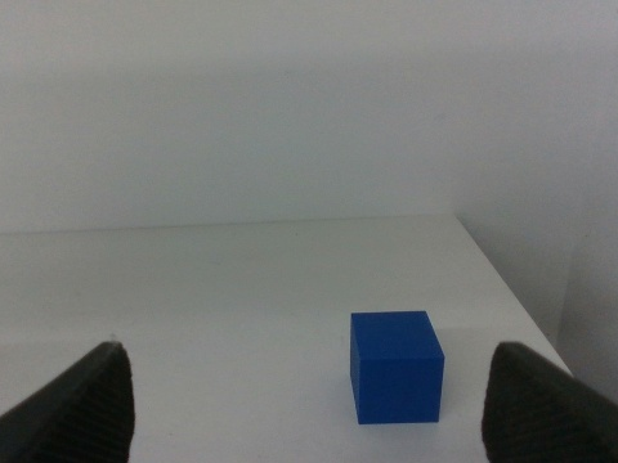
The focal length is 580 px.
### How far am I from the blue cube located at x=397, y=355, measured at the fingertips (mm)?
The blue cube located at x=397, y=355 lies roughly 235 mm from the fingertips.

